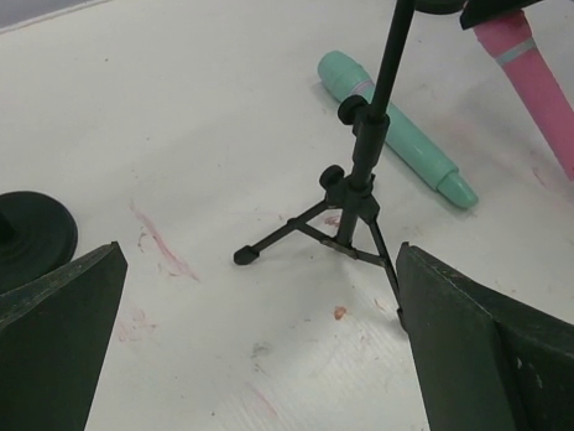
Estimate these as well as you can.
Behind the point at [434, 146], at a greater camera distance, sits the point at [291, 19], by 17 cm.
The estimated depth of the point at [567, 394] from the camera is 6 cm.
Measured in 3D, the distance from the point at [291, 19] to the point at [276, 307] is 43 cm.
In this photo, of the point at [470, 389] and the point at [276, 307], the more distant one is the point at [276, 307].
In camera coordinates, the point at [489, 297] has a depth of 10 cm.
In camera coordinates, the point at [514, 357] has a depth of 8 cm.
